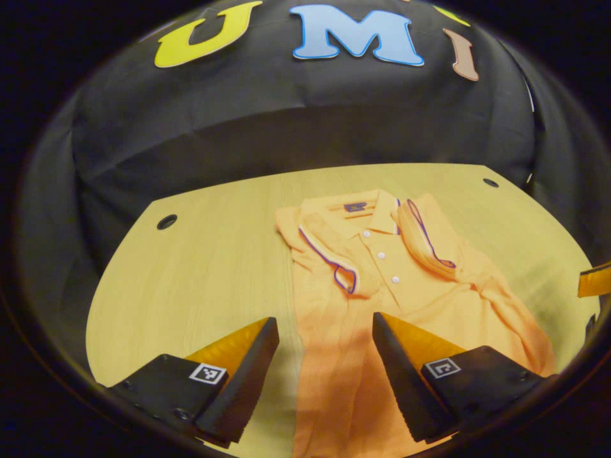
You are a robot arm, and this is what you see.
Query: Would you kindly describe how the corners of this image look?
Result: The corners are dark, with the scene shown inside a rounded, fisheye-style view.
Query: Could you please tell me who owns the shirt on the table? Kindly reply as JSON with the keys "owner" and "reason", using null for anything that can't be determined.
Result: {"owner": null, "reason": "The photo doesn't show who owns the shirt, so I can't tell."}
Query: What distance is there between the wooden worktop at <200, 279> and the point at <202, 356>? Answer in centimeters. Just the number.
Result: 20.5
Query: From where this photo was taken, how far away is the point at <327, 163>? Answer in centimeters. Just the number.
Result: 53.5
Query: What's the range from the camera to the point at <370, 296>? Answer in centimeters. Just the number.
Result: 19.6
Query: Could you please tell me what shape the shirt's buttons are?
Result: The shirt's buttons are round.
